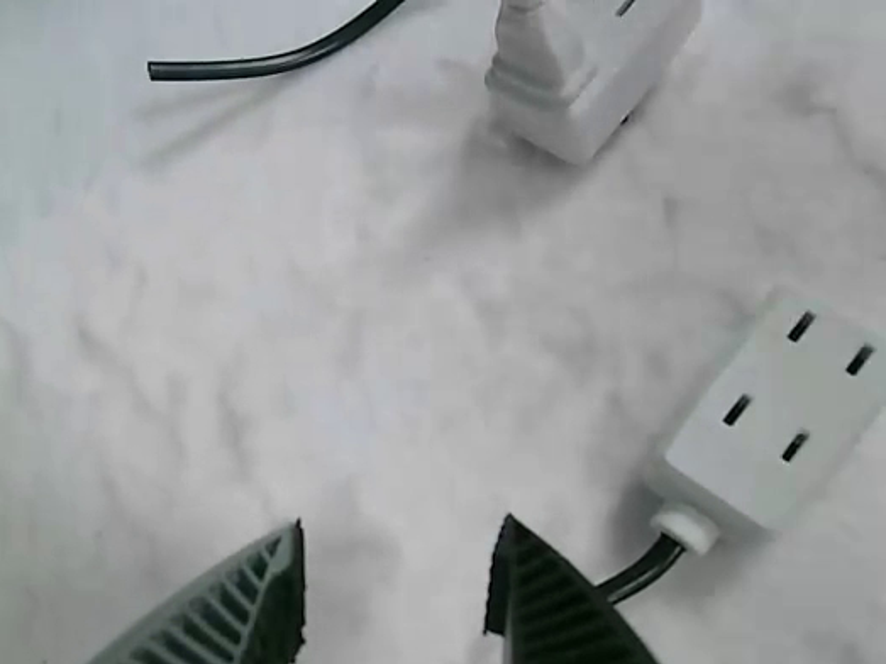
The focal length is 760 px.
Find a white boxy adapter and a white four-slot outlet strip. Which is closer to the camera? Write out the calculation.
White boxy adapter: at (586, 70), depth ≈ 16.8 cm
White four-slot outlet strip: at (781, 415), depth ≈ 14.4 cm
Comparison: 14.4 < 16.8
Closer to the camera: white four-slot outlet strip
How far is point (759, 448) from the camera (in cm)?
14.3
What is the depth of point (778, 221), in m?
0.175
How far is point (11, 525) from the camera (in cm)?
19.7
